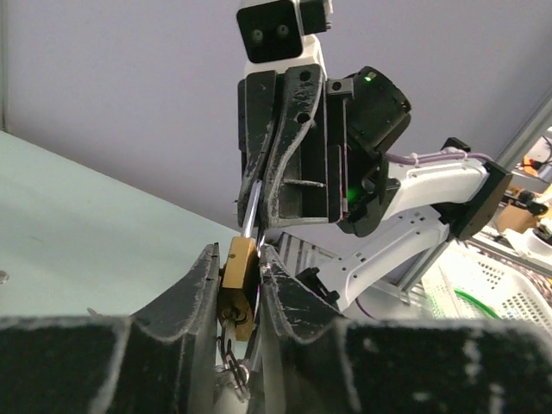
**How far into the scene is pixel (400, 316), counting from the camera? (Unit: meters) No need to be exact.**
Depth: 0.80 m.

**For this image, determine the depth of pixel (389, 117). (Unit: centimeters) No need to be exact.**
Its depth is about 31 cm.

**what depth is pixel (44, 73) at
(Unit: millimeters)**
Somewhere near 758 mm.

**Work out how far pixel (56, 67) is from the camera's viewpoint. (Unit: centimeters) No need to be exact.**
That's 75 cm.

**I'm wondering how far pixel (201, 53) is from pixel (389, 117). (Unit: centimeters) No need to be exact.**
Approximately 51 cm.

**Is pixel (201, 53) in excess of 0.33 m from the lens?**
yes

